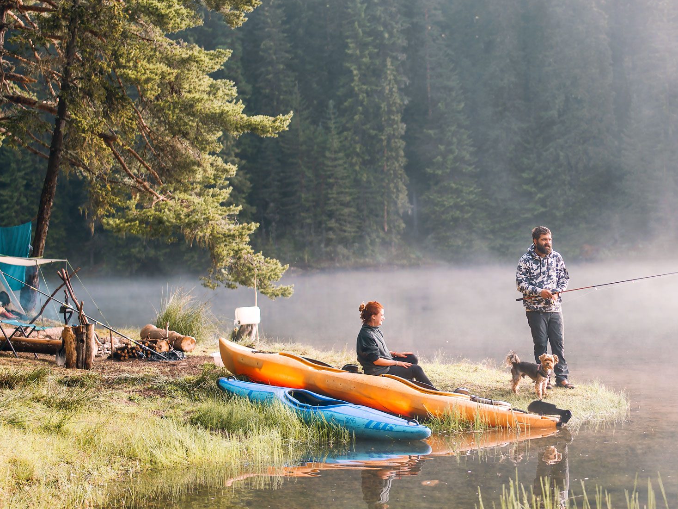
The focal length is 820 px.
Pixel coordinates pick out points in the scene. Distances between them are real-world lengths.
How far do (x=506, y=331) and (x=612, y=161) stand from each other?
81.4ft

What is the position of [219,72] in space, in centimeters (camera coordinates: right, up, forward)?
(-611, 924, 4183)

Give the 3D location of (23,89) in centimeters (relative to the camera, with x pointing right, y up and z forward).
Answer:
(-607, 318, 1574)

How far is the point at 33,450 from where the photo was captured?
5.74 metres

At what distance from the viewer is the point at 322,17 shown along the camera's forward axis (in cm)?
4636

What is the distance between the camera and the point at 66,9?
12.4 meters

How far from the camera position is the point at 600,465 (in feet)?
20.2

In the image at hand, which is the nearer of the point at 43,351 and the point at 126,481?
the point at 126,481

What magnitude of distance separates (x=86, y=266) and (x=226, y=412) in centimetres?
3413

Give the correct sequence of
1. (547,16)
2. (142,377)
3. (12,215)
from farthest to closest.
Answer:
(547,16), (12,215), (142,377)

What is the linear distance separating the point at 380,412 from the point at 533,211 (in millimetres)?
34931

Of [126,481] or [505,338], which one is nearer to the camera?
[126,481]

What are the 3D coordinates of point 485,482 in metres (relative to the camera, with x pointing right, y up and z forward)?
(1.03, -1.61, 5.73)

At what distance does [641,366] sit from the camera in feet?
41.9

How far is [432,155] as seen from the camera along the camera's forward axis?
4416 centimetres

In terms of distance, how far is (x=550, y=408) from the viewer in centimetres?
766

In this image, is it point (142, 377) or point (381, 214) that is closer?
point (142, 377)

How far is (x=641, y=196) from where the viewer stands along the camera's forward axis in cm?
3991

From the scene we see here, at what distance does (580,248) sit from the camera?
40.1 meters

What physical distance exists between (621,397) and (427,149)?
36299 mm

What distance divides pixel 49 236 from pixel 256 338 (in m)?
28.3

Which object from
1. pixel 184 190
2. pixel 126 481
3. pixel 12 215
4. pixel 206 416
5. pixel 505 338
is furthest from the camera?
pixel 12 215

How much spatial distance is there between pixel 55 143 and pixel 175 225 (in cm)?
255
